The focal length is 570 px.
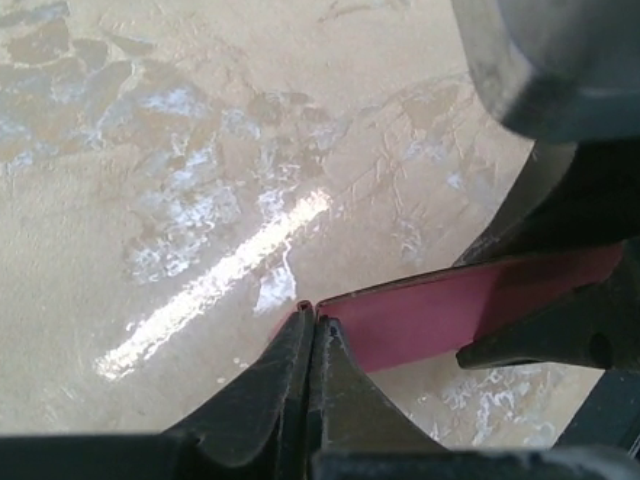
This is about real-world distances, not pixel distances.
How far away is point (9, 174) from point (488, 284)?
198 mm

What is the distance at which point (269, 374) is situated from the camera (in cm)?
10.2

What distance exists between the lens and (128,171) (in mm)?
252

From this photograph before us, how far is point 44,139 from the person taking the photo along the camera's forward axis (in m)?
0.25

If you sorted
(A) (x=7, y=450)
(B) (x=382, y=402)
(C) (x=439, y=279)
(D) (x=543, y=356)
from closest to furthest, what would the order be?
(A) (x=7, y=450) < (B) (x=382, y=402) < (D) (x=543, y=356) < (C) (x=439, y=279)

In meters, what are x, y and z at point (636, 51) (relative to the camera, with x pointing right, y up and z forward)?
(0.023, 0.013, 0.039)

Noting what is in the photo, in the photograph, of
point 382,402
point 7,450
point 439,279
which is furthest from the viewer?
point 439,279

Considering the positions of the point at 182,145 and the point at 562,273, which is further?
the point at 182,145

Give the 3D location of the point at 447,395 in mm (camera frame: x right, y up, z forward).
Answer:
(58, -70, 254)

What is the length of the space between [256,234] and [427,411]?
0.361 feet

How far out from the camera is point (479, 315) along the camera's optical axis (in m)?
0.16

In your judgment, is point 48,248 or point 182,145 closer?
point 48,248

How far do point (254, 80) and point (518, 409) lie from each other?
0.20 meters

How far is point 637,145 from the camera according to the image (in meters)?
0.11

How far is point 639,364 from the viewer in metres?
0.10

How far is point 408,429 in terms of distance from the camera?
0.08 m

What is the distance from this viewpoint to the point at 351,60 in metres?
0.30

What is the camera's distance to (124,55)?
0.27 metres

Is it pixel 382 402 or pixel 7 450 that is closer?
pixel 7 450

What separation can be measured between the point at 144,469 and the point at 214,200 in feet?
0.76

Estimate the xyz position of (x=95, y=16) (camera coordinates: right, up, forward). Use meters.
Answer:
(-0.107, 0.107, 0.273)

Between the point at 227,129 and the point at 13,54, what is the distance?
9.9 cm

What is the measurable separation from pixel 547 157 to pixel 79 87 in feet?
0.70
